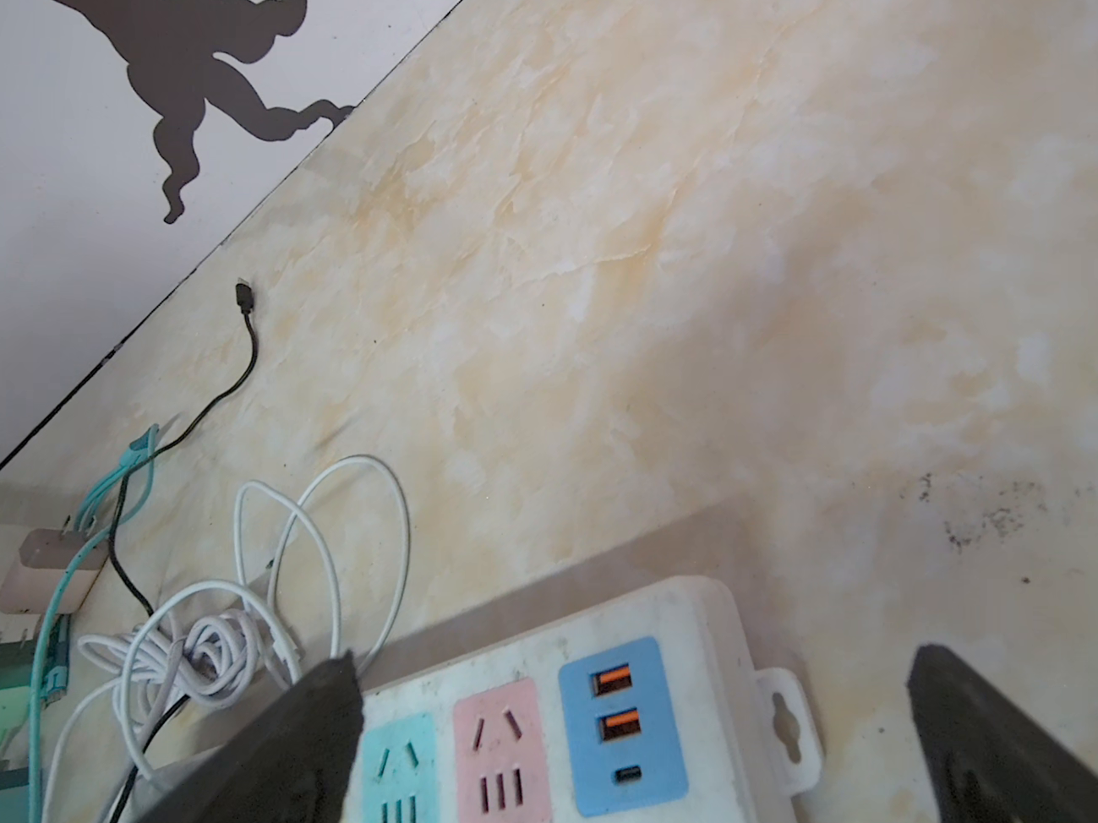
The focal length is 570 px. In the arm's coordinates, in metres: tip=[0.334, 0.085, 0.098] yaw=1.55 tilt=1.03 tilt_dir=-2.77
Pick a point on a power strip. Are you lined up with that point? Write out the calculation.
Power strip: at (712, 613)
Going straight down, the gripper lands at: (784, 666)
Gap right in the picture ≈ -0.011 m
Gap up in the picture ≈ 0.012 m
Picture right, in the arm's axes = (cos(yaw), sin(yaw)) = (cos(1.55), sin(1.55)) = (0.021, 1.000)
Picture up, in the arm's axes = (-sin(yaw), cos(yaw)) = (-1.000, 0.021)
Move = gap right × picture right + gap up × picture up = -0.011 × (0.021, 1.000) + 0.012 × (-1.000, 0.021) = (-0.012, -0.011) m
New position = tip + move = (0.334, 0.085) + (-0.012, -0.011) = (0.322, 0.074) m
Distance to move = √((-0.012)² + (-0.011)²) = 0.016 m
Lined up (within 0.02 m)? 0.016 < 0.02, so yes
